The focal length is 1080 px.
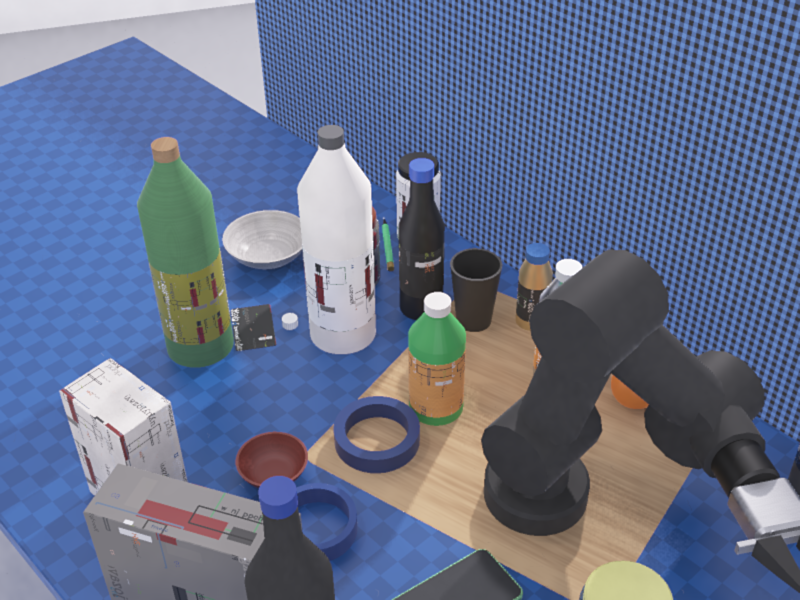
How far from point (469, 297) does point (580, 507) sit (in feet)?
1.09

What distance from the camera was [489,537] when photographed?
3.885 feet

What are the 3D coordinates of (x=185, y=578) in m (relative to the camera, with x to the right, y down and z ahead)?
(-0.208, 0.270, 1.043)

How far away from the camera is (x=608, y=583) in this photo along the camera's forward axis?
101.0 cm

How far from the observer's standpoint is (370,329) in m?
1.41

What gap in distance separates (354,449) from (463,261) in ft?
1.03

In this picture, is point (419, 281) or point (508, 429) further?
point (419, 281)

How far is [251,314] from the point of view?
147.1 cm

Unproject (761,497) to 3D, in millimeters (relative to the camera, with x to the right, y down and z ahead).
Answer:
(352, 192, 1048)

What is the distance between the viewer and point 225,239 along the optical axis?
1.54 metres

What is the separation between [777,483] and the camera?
41.81 inches

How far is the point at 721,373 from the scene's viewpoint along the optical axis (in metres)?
1.14

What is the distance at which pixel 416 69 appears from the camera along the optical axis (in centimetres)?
198.5

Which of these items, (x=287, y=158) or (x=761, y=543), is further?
(x=287, y=158)

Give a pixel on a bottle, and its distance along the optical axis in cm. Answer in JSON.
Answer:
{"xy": [337, 247], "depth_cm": 129.6}

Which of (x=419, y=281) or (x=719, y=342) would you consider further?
(x=719, y=342)

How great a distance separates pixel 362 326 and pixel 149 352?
0.28 meters

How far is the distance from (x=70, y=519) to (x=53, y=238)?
0.54 meters
